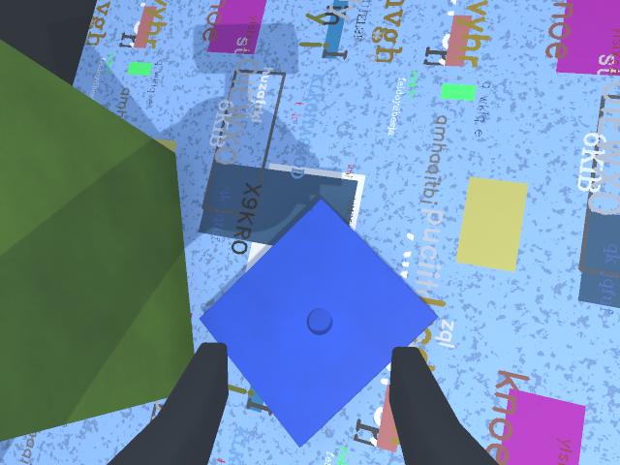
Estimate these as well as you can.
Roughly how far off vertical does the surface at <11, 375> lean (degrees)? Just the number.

0

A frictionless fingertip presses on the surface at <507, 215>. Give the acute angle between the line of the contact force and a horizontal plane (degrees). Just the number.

90

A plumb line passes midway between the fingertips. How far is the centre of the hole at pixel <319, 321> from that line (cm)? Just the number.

5.2

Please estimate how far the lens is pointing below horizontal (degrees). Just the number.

72

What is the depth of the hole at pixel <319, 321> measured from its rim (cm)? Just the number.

0.6

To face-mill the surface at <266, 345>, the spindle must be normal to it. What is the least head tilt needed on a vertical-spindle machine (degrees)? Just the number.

0

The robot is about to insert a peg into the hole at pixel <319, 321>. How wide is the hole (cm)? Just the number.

1.9

